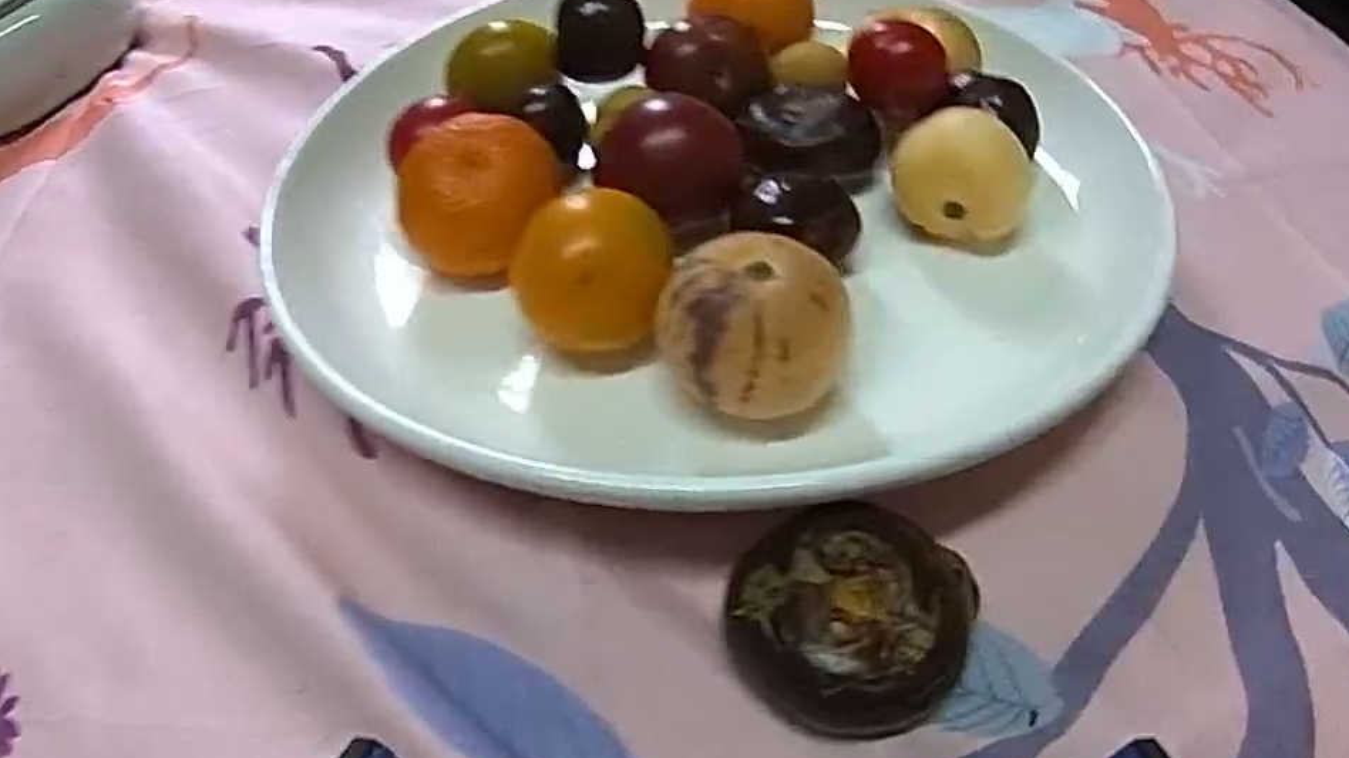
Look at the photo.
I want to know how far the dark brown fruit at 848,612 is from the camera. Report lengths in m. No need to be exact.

Its depth is about 0.15 metres.

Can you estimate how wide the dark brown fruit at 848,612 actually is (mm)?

Somewhere near 45 millimetres.

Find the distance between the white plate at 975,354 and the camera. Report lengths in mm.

I'd say 213 millimetres.

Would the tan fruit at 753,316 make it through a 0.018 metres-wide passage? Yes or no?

no

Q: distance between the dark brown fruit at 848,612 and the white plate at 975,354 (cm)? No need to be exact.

That's roughly 9 centimetres.

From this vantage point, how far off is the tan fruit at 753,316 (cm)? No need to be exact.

Roughly 17 centimetres.

